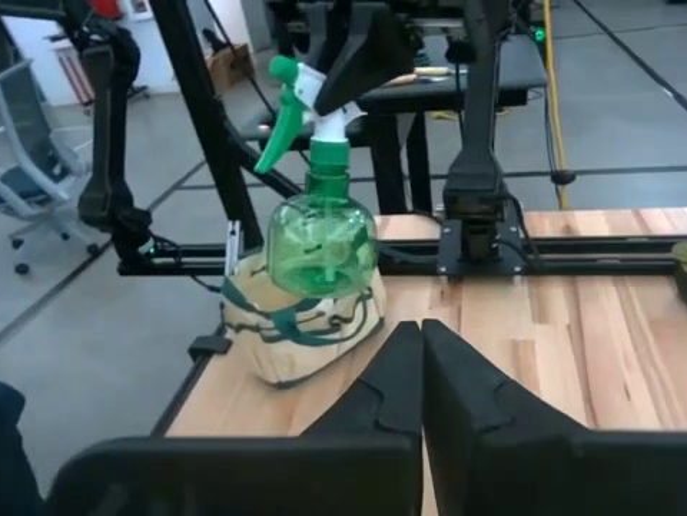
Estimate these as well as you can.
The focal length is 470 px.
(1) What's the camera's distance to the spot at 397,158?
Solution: Around 118.9 cm.
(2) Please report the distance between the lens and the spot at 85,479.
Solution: Around 3.7 cm.
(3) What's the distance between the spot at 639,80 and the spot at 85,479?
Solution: Around 469.7 cm.
